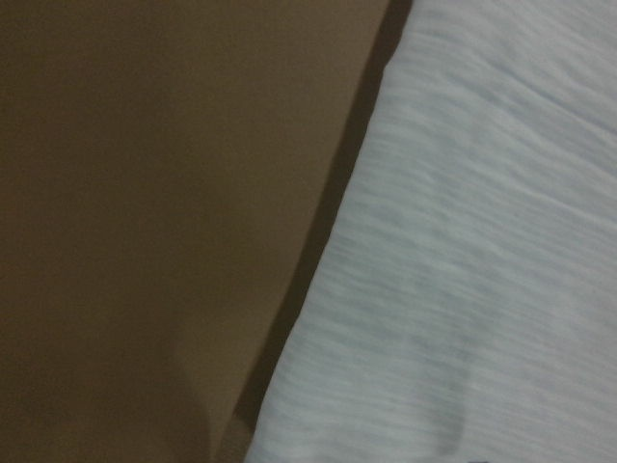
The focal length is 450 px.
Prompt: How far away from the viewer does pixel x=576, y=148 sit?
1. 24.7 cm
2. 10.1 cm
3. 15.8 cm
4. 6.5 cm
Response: 3

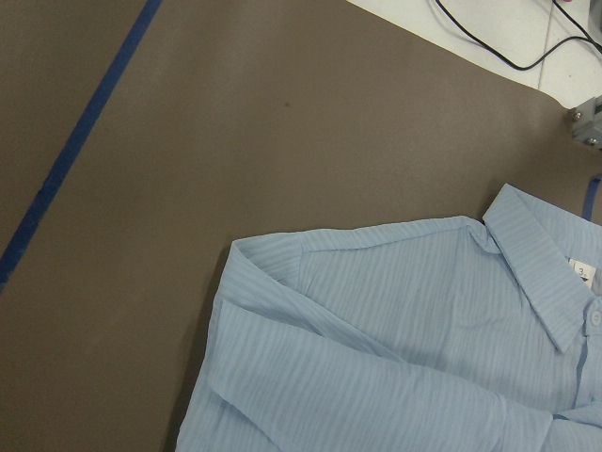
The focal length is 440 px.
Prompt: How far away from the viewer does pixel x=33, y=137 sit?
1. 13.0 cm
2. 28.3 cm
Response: 2

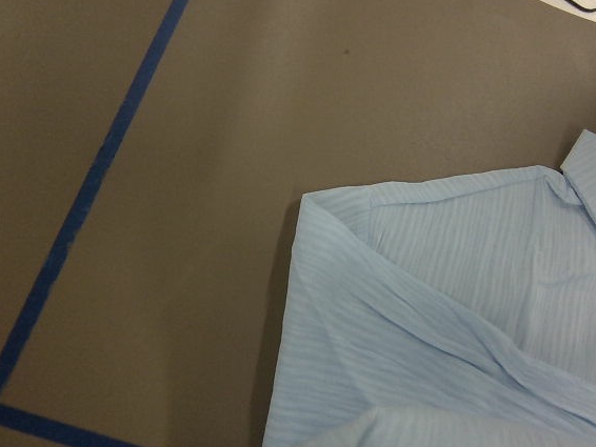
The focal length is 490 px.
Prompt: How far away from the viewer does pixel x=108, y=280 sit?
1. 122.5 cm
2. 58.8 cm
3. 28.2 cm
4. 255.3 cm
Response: 3

